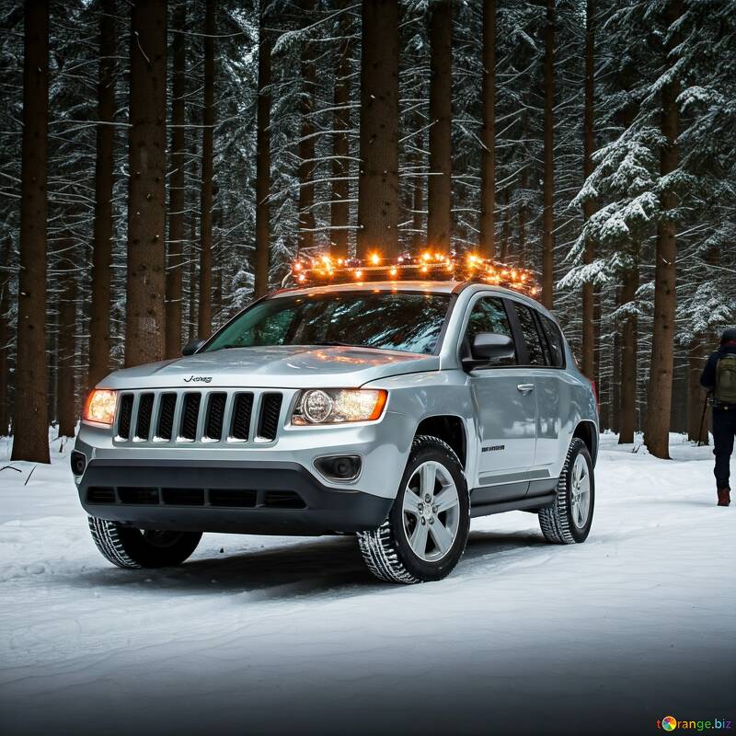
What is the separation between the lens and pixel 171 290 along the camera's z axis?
30984 mm

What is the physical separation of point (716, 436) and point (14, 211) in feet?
77.6

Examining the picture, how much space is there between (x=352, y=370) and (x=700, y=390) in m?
30.2

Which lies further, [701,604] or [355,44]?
[355,44]

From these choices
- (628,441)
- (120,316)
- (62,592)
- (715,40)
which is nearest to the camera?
(62,592)

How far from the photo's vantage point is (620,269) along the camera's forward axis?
24.6m

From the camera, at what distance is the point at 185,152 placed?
28.0 metres

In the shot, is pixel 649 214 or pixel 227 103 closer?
pixel 649 214

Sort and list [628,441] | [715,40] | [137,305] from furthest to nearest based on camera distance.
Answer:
[628,441]
[715,40]
[137,305]

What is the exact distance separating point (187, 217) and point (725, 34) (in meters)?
24.5

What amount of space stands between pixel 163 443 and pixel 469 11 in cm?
2446

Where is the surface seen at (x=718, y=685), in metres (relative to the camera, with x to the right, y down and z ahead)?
(1.29, 1.17, 3.70)

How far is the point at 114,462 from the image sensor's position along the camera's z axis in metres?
6.40

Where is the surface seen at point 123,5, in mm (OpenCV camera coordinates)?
(-5899, -8765, 24234)

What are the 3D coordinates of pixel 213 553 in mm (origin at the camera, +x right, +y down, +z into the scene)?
(-1308, 1573, 8516)

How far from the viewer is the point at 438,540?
21.6 feet

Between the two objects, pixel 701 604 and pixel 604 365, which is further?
pixel 604 365

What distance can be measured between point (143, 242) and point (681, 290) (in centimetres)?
2731

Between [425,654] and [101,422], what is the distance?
3302mm

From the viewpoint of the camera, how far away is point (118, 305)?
38.9m

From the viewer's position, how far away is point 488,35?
2394 centimetres

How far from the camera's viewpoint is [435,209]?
19.3 metres

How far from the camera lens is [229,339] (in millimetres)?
7980
